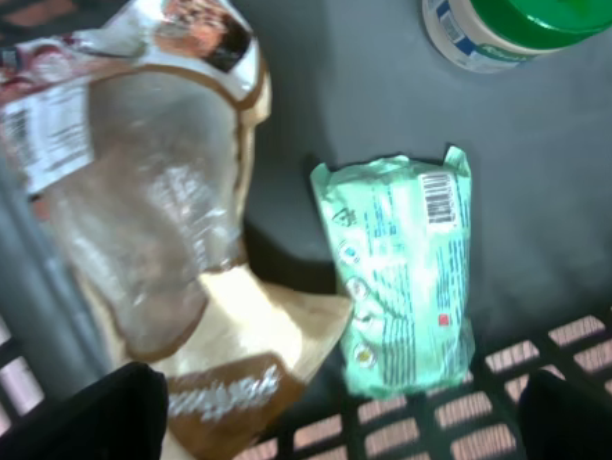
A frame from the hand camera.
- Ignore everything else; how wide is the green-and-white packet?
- 61 mm.
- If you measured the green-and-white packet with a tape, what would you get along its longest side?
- 115 mm.
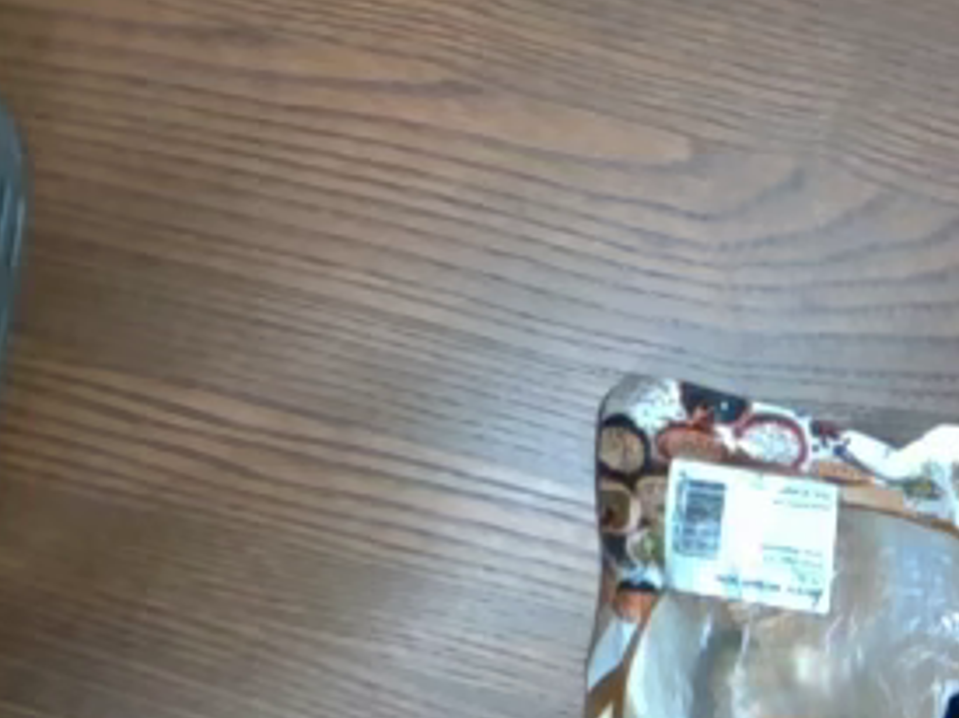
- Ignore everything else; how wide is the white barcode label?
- 48 mm.
